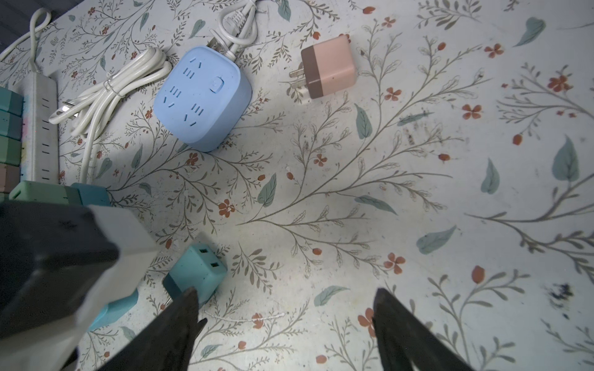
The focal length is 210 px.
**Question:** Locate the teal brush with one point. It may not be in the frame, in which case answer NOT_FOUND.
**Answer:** NOT_FOUND

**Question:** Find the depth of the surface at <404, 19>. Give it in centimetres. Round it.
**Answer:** It's about 21 cm away.

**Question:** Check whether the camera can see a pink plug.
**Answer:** Yep

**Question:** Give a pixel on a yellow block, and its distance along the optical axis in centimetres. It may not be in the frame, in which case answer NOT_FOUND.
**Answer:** NOT_FOUND

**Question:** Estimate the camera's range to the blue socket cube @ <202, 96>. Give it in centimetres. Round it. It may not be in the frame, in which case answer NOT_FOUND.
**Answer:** It's about 22 cm away.

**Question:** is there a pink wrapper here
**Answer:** Nope

